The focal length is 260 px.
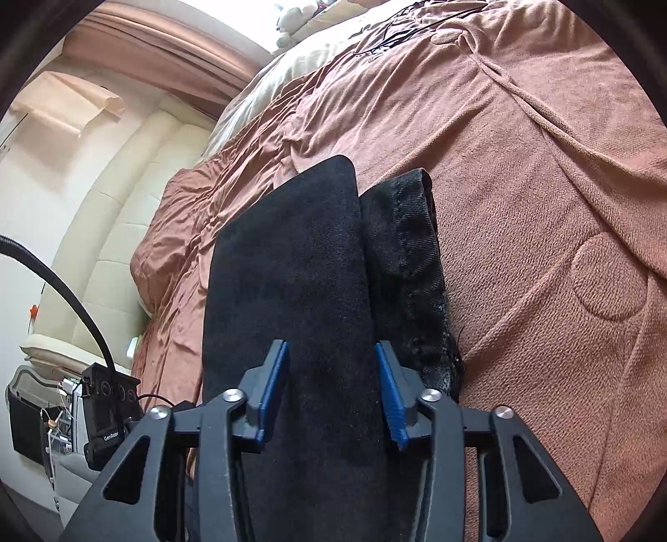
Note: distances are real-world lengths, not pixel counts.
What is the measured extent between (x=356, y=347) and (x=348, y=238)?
5.6 cm

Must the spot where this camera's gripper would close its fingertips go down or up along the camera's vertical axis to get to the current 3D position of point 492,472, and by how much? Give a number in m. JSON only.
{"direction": "down", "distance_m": 0.020}

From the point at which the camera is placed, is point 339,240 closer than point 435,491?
No

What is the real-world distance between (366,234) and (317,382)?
0.262ft

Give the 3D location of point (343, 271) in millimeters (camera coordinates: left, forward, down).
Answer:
(-6, 133, -6)

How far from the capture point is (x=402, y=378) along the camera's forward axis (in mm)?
91

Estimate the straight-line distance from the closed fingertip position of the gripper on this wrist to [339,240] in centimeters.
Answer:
6.0

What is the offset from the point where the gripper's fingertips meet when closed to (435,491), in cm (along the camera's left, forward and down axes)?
(-2.3, -8.5, 1.2)

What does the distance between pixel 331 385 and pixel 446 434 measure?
62 mm

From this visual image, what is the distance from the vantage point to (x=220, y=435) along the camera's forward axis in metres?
0.061

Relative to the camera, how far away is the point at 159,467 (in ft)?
0.144

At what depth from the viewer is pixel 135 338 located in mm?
848

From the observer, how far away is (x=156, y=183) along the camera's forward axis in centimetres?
102.3

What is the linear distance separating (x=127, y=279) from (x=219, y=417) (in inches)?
45.08

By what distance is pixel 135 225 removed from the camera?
931 mm

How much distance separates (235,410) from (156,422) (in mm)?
28

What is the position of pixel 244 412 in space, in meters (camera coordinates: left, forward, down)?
(0.030, 0.081, 0.045)

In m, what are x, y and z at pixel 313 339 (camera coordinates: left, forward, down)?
(0.009, 0.130, 0.028)

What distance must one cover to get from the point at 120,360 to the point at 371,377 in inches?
44.51

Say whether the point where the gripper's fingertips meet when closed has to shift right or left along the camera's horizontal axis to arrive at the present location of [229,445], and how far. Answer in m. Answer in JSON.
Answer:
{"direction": "left", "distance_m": 0.029}

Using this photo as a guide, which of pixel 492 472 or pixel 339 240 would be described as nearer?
pixel 492 472

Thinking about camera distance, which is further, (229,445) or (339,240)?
(339,240)

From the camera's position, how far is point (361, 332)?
11.7 cm

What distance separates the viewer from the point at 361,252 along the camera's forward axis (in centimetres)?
13.4

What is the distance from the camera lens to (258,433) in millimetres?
72
